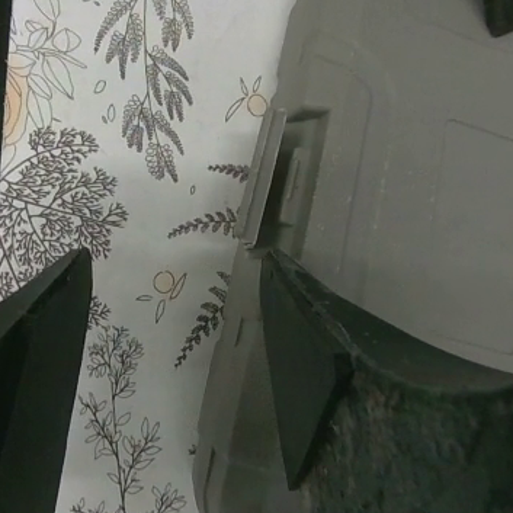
In the gripper's forward direction, the gap from the tips to the grey case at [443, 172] measures 30 millimeters.
The left-right offset of the grey case with respect to the end effector is 79 millimeters to the right.
